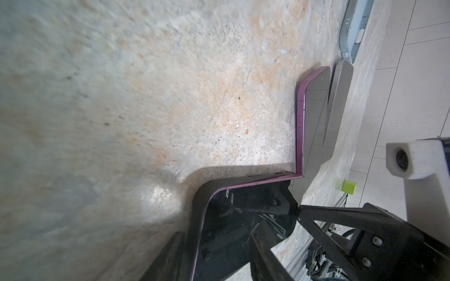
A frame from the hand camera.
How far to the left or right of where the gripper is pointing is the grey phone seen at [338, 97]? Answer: Right 18.6 cm.
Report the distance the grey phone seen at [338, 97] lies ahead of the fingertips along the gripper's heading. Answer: 18.1 cm.
